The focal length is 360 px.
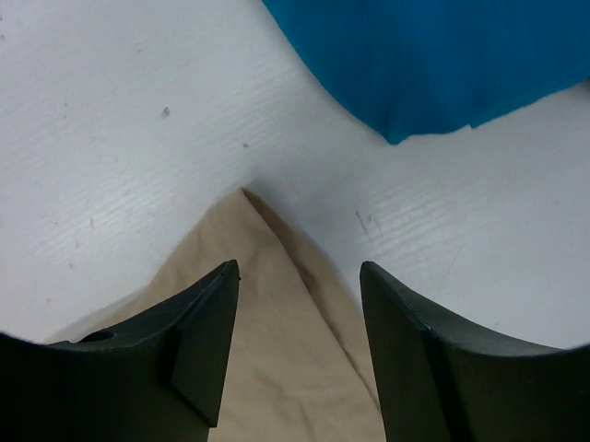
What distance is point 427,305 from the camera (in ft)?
0.318

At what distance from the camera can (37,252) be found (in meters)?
0.195

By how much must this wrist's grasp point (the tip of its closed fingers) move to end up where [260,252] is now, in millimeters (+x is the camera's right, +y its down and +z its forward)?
(-21, -4, 42)

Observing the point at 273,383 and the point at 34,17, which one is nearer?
the point at 34,17

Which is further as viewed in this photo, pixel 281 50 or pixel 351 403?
pixel 351 403

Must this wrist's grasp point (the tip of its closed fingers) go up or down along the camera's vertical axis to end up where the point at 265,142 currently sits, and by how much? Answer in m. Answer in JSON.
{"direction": "up", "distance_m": 0.059}

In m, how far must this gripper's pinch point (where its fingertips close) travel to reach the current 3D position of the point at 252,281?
0.055

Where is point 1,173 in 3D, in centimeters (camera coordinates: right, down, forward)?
(-15.4, -2.7, 18.3)

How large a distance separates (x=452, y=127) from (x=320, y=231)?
8.5 cm

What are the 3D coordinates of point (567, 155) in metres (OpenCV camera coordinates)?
(0.130, -0.035, 0.176)

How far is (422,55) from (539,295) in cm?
15.4

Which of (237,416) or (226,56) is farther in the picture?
(237,416)

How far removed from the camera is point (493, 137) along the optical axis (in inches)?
6.85

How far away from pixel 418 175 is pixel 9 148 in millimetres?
204

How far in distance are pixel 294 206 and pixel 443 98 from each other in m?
0.089

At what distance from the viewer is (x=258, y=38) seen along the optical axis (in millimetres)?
164

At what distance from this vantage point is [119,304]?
20.2cm

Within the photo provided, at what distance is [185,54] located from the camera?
0.166m

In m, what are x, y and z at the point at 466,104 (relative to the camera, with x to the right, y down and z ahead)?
(0.056, -0.041, 0.122)

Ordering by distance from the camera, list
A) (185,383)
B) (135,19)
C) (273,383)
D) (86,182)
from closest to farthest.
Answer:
(185,383)
(135,19)
(86,182)
(273,383)

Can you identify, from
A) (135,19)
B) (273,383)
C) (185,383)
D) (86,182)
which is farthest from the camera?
(273,383)

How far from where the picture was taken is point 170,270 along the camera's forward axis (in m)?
0.196

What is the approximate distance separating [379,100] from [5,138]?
18.1 centimetres

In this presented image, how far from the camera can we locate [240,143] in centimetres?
17.7

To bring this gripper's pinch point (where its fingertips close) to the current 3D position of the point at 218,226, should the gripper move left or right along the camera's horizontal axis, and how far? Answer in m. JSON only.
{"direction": "left", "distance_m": 0.042}

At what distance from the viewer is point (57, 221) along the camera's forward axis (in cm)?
19.0
